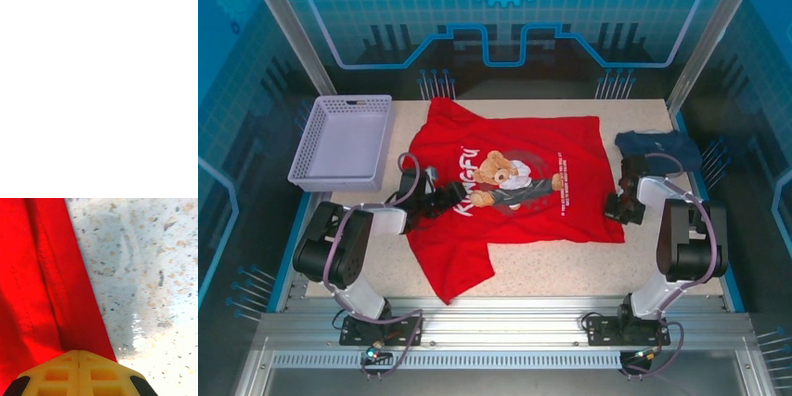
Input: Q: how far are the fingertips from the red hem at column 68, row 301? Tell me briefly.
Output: I'd put it at 3.5 cm.
